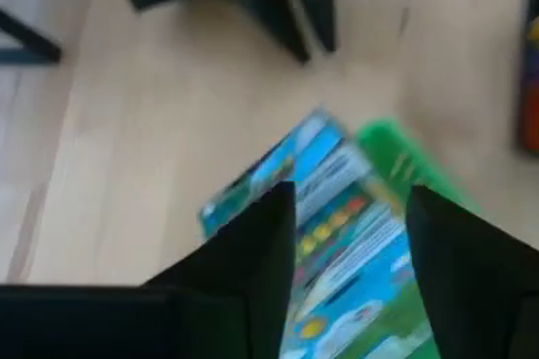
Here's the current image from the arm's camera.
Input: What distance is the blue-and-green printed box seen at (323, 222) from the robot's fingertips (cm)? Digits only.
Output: 5.7
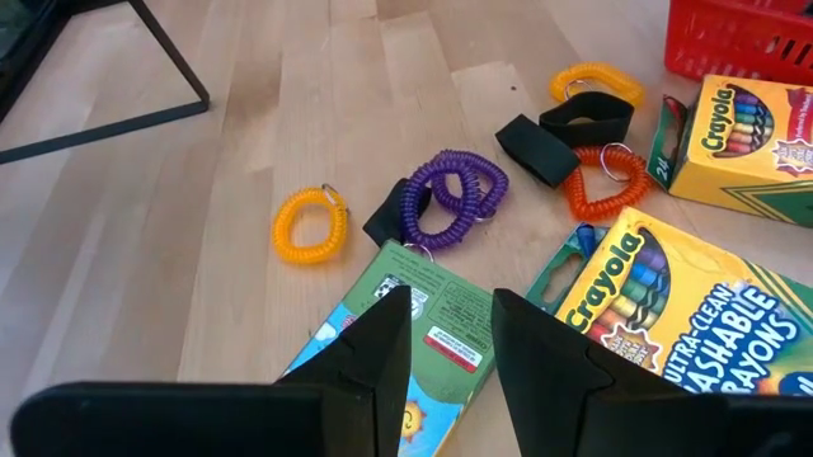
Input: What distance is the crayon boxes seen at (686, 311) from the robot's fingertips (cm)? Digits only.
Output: 11.5
